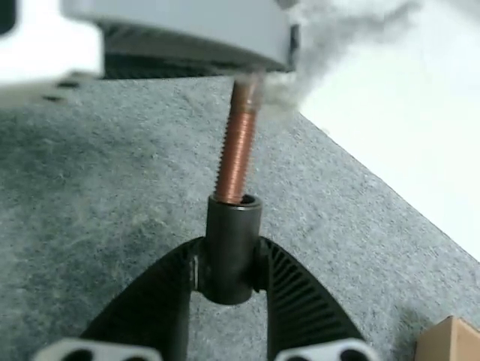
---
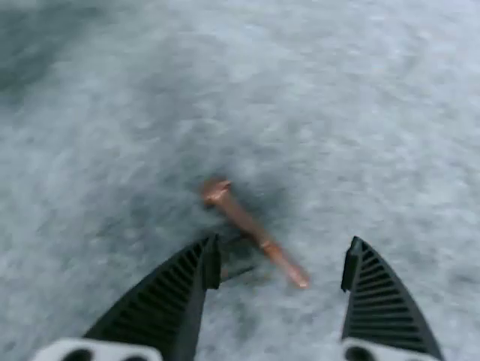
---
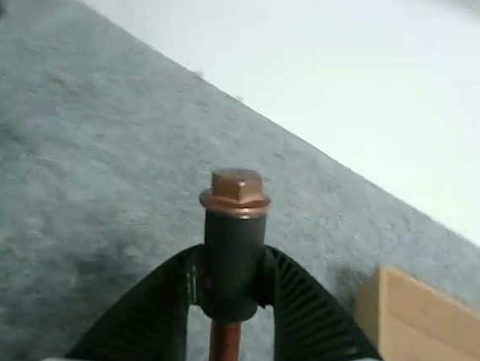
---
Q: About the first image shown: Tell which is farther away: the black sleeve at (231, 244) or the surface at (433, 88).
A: surface at (433, 88)
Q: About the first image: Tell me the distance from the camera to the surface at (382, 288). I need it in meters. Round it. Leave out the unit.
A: 0.30
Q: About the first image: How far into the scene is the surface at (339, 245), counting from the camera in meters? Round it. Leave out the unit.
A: 0.32
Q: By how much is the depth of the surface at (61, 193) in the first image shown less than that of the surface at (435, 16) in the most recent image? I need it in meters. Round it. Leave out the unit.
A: 0.14
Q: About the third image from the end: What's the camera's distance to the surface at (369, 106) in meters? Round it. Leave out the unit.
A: 0.44
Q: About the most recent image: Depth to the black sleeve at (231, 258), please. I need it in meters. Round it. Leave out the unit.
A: 0.11
